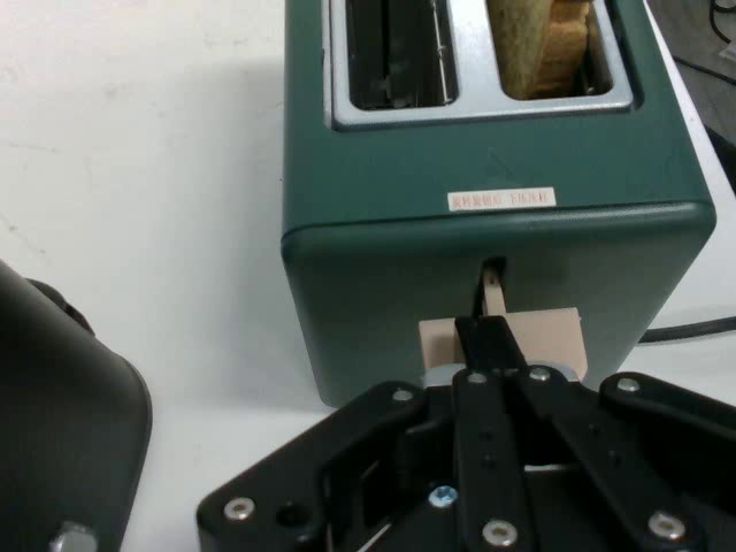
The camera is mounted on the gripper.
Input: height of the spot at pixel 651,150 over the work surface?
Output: 159 millimetres.
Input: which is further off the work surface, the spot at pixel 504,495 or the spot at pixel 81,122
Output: The spot at pixel 504,495.
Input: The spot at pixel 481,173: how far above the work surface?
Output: 159 millimetres.
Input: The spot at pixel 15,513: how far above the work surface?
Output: 85 millimetres.
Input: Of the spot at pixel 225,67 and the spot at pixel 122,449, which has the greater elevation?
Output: The spot at pixel 122,449.
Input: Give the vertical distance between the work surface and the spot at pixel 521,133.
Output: 160 millimetres.
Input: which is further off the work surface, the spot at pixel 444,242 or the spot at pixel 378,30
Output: The spot at pixel 444,242.
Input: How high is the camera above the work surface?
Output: 321 millimetres.
